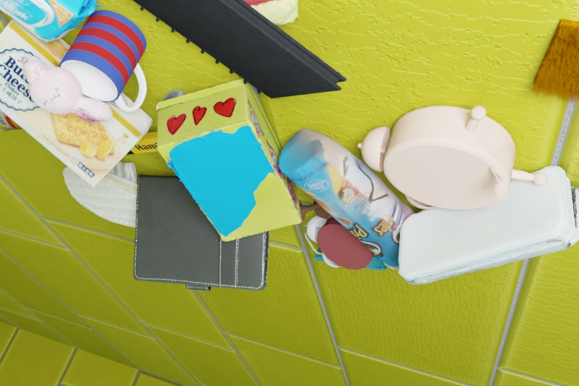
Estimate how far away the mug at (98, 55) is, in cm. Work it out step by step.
Edges: (103, 9), (103, 102)
Physical size ~ 10.8 cm
Size in the image = 102 - 9 = 93 px
Focal length ~ 660 px
Depth = focal length * physical size / size in the image = 660 * 10.8 / 93 = 76.6 cm
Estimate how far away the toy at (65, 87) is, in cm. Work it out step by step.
Edges: (25, 80), (112, 110)
Physical size ~ 10.3 cm
Size in the image = sqrt((112 - 25)**2 + (110 - 80)**2) = 92 px
Depth = focal length * physical size / size in the image = 660 * 10.3 / 92 = 73.9 cm
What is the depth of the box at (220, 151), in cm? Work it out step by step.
Edges: (200, 90), (247, 236)
Physical size ~ 19.3 cm
Size in the image = sqrt((247 - 200)**2 + (236 - 90)**2) = 153 px
Depth = focal length * physical size / size in the image = 660 * 19.3 / 153 = 83.3 cm
